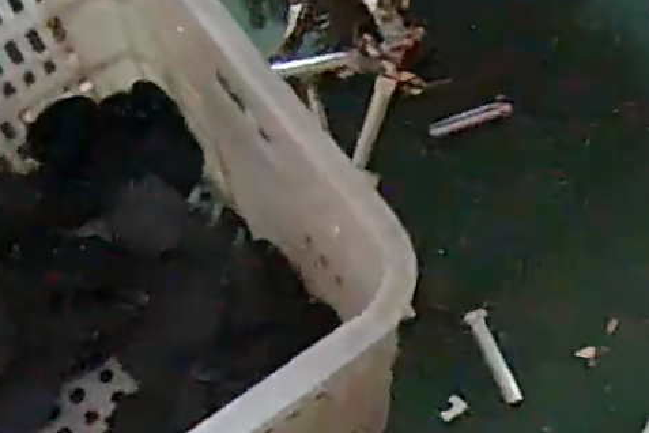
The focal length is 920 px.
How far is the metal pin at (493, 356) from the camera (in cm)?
68.6
